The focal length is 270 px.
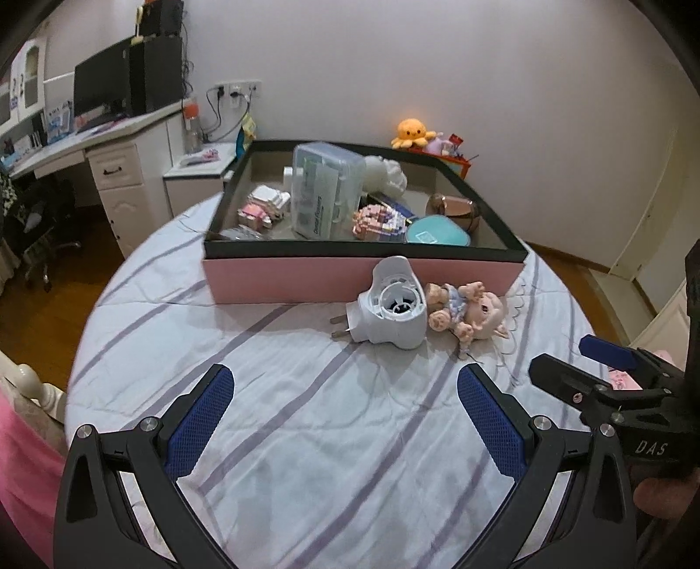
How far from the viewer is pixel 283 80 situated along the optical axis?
39.01 inches

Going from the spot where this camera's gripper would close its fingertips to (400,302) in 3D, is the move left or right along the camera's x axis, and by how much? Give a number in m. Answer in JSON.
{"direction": "right", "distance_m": 0.039}

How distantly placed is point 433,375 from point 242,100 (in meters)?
1.420

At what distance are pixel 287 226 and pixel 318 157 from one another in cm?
9.3

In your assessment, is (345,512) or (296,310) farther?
(296,310)

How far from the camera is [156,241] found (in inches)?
9.26

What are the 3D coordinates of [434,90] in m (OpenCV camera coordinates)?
(0.458, -0.990, 1.030)

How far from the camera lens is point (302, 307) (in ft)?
0.686

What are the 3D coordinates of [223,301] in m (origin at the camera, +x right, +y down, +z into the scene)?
(-0.094, 0.011, 0.198)

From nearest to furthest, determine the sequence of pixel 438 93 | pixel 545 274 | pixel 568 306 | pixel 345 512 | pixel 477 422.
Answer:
pixel 477 422
pixel 345 512
pixel 568 306
pixel 545 274
pixel 438 93

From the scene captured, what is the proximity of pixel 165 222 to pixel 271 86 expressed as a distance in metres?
0.827

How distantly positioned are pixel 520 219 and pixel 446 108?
3.201 ft

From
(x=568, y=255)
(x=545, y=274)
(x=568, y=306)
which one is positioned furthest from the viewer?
(x=568, y=255)

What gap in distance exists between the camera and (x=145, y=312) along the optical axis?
17.6 centimetres

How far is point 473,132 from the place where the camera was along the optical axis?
117.7 centimetres

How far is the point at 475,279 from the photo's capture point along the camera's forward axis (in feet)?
0.725

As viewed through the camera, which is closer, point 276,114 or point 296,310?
point 296,310

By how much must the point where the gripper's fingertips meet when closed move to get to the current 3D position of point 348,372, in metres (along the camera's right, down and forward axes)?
(0.004, 0.022, 0.045)

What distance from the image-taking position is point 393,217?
0.270 metres

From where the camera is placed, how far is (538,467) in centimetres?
4.4

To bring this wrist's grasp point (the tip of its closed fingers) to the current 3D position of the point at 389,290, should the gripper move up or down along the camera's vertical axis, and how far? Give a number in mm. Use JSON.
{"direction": "up", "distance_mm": 33}

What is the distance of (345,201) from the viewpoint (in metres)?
0.216

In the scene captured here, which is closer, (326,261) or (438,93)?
(326,261)

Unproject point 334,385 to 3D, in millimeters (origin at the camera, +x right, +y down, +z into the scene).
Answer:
(-6, 64, 168)

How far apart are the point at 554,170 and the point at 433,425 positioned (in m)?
1.959

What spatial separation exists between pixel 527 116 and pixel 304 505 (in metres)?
1.814

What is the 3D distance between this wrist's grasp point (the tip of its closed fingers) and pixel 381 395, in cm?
5.7
